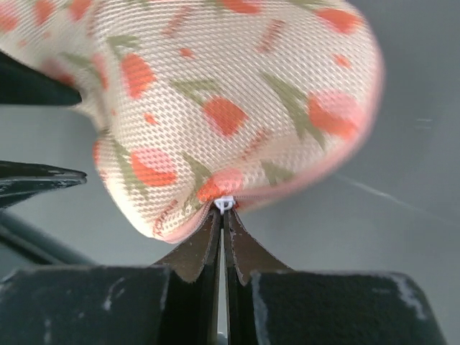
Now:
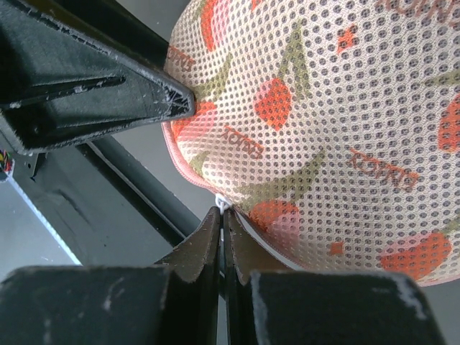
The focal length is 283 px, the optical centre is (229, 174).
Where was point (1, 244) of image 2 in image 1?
out of view
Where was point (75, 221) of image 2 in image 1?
out of view
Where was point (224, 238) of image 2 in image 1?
on the gripper
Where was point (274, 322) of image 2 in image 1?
on the gripper
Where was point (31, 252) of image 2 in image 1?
out of view
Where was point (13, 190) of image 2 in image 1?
out of view
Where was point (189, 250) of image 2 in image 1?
on the gripper
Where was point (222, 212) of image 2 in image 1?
on the gripper
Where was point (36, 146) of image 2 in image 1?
out of view
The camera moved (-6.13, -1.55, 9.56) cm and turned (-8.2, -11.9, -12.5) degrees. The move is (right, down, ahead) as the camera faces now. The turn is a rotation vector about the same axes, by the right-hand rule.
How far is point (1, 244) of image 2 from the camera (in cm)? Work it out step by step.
Match in image 1: out of view, so can't triangulate
Depth by eye: about 42.0 cm
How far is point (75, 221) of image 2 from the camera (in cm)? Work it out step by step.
Match in image 1: out of view, so can't triangulate
Depth by eye: about 30.8 cm
